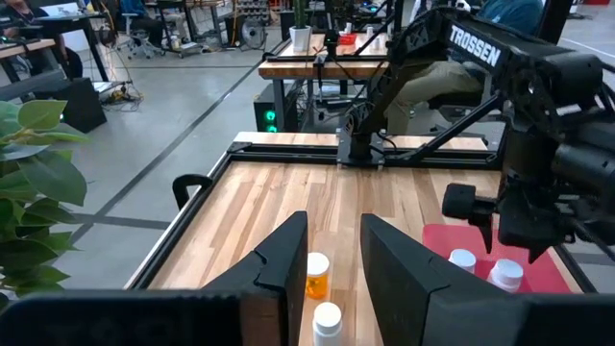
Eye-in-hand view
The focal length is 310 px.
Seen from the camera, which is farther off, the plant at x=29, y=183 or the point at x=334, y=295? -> That's the point at x=334, y=295.
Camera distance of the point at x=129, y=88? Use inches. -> Approximately 169.9 inches.
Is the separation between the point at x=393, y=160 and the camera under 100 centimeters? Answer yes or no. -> yes
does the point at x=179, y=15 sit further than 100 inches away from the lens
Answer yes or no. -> yes
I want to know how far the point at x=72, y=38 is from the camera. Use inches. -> Depth: 156.9 inches.
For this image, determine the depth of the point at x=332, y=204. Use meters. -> Roughly 0.714 meters from the viewpoint.
